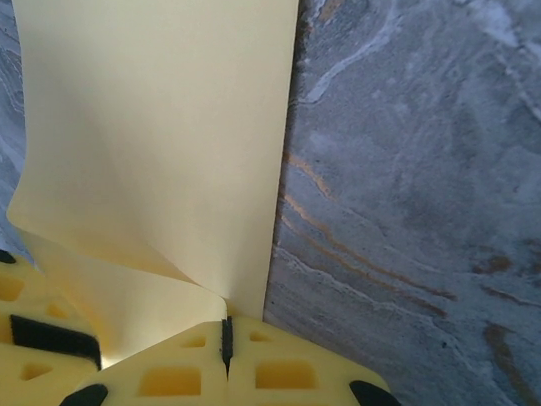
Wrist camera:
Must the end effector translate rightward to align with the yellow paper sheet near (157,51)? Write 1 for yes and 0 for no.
0
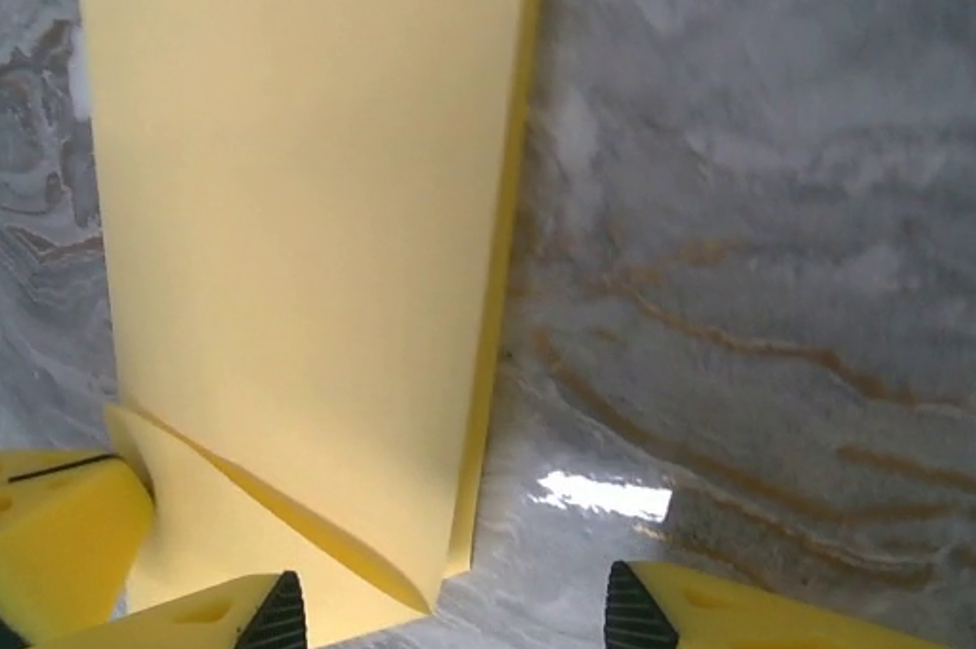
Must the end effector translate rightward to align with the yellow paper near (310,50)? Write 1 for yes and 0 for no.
0
